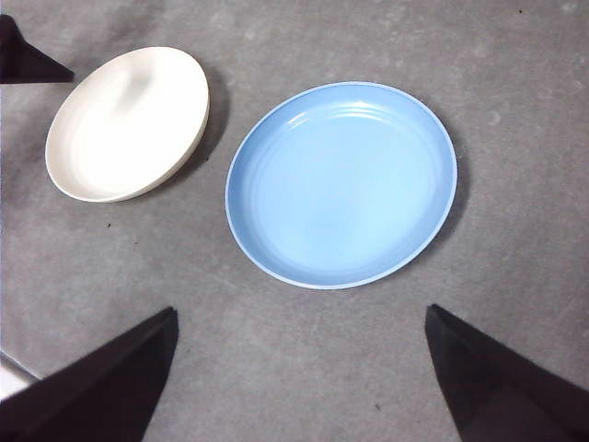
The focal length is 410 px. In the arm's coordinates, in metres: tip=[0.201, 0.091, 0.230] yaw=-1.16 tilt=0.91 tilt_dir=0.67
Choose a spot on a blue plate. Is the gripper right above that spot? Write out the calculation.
Blue plate: at (340, 189)
Spot straight below the gripper: (392, 395)
Gap right in the image ≈ -0.027 m
Gap up in the image ≈ 0.169 m
Image right, in the arm's axes = (cos(yaw), sin(yaw)) = (cos(-1.16), sin(-1.16)) = (0.399, -0.917)
Image up, in the arm's axes = (-sin(yaw), cos(yaw)) = (0.917, 0.399)
Move = gap right × image right + gap up × image up = -0.027 × (0.399, -0.917) + 0.169 × (0.917, 0.399) = (0.144, 0.092) m
New position = tip + move = (0.201, 0.091) + (0.144, 0.092) = (0.345, 0.183) m
Length of the move = √(0.144² + 0.092²) = 0.171 m
Lined up (within 0.02 m)? 0.171 ≥ 0.02, so no
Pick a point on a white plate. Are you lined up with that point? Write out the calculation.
White plate: at (132, 122)
Spot straight below the gripper: (392, 395)
Gap right in the image ≈ -0.264 m
Gap up in the image ≈ 0.291 m
Image right, in the arm's axes = (cos(yaw), sin(yaw)) = (cos(-1.16), sin(-1.16)) = (0.399, -0.917)
Image up, in the arm's axes = (-sin(yaw), cos(yaw)) = (0.917, 0.399)
Move = gap right × image right + gap up × image up = -0.264 × (0.399, -0.917) + 0.291 × (0.917, 0.399) = (0.162, 0.358) m
New position = tip + move = (0.201, 0.091) + (0.162, 0.358) = (0.363, 0.449) m
Length of the move = √(0.162² + 0.358²) = 0.393 m
Lined up (within 0.02 m)? 0.393 ≥ 0.02, so no
